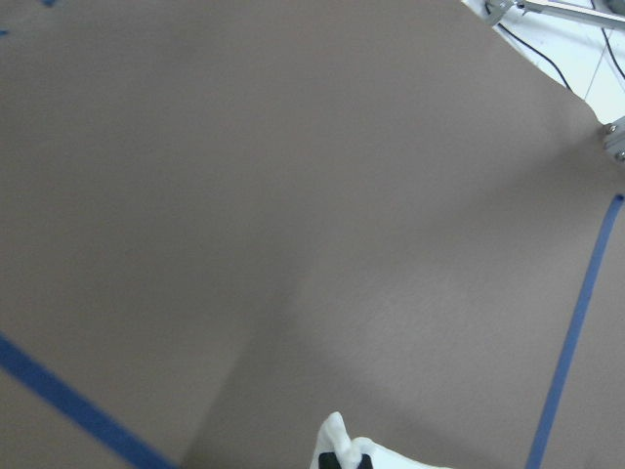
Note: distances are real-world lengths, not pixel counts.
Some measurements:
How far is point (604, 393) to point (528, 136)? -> 19.9 centimetres or so.
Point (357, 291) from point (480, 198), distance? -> Looks like 12.6 centimetres.
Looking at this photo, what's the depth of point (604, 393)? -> 31.0 centimetres from the camera.
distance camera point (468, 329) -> It's about 28.7 centimetres away.
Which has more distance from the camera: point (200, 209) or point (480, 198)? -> That would be point (480, 198).
